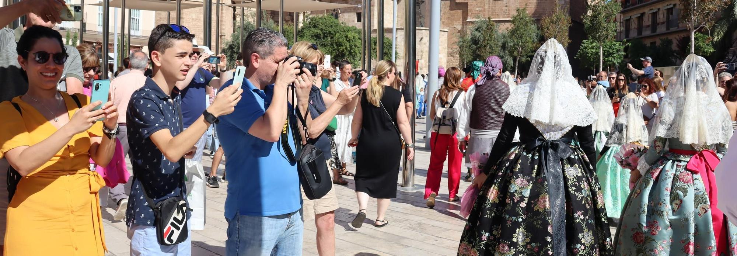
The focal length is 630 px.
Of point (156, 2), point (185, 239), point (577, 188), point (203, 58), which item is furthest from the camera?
point (156, 2)

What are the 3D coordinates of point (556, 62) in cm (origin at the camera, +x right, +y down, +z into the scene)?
(125, -43, 417)

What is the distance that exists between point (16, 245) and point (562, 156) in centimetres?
300

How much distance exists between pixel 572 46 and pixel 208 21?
190 ft

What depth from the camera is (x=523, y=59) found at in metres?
52.3

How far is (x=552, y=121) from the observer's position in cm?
405

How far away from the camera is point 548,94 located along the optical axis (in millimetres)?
4121

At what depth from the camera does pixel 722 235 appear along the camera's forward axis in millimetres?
4285

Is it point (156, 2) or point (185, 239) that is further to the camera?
point (156, 2)

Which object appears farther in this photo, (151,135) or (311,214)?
(311,214)

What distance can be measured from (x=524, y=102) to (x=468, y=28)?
5422 cm

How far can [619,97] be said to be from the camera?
9047 millimetres

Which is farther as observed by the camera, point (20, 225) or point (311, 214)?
point (311, 214)

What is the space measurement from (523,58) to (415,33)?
4592 cm

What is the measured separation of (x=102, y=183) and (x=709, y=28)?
39.5 metres

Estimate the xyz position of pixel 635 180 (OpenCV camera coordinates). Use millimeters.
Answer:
(2072, 405, 4895)

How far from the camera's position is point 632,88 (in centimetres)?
1012

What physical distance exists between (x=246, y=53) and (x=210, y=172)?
19.6 feet

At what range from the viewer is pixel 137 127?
2777 mm

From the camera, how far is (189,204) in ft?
16.4

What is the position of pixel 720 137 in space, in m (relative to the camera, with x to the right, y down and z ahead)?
(2.51, 0.07, 4.49)

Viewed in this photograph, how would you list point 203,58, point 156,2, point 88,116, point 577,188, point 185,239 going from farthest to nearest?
point 156,2
point 203,58
point 577,188
point 185,239
point 88,116

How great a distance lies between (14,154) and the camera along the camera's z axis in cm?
257
